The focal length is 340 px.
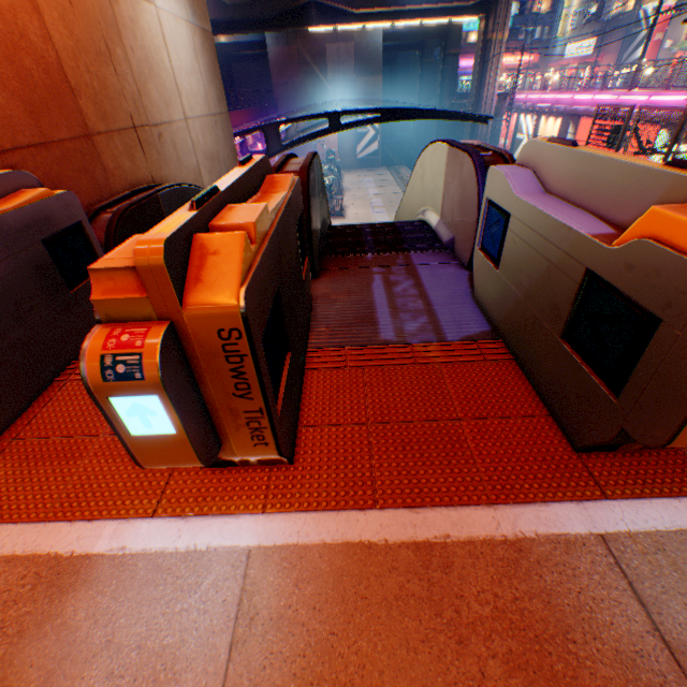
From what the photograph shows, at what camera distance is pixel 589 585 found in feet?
4.27

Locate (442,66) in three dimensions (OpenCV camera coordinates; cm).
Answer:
(1143, -3193, 3953)

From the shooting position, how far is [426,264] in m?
3.68

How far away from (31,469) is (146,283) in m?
1.60

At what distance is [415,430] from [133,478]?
1.51 meters

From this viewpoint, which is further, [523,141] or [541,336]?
[523,141]

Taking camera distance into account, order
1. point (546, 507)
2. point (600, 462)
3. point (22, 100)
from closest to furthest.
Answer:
point (546, 507) < point (600, 462) < point (22, 100)

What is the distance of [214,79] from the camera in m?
7.74

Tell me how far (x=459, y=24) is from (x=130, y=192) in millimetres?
50907

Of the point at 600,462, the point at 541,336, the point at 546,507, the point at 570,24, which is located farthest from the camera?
the point at 570,24

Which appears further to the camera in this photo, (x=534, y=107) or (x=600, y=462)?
(x=534, y=107)

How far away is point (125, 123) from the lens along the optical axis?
4449mm

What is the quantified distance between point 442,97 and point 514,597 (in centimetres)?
5352

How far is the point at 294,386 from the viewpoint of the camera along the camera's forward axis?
1938 mm

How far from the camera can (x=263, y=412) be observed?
1.37m

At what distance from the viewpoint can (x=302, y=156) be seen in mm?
42438

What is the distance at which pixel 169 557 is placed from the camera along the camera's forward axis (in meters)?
1.46

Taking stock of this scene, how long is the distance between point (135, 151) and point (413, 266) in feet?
13.5

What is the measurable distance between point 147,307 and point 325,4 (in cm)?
3829

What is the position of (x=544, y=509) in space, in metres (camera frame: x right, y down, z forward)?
(0.90, 0.74, 1.54)

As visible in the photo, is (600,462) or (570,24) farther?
(570,24)

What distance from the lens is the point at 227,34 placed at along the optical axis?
29.7 metres

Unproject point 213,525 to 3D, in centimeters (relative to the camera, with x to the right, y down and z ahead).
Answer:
(-59, 83, 156)
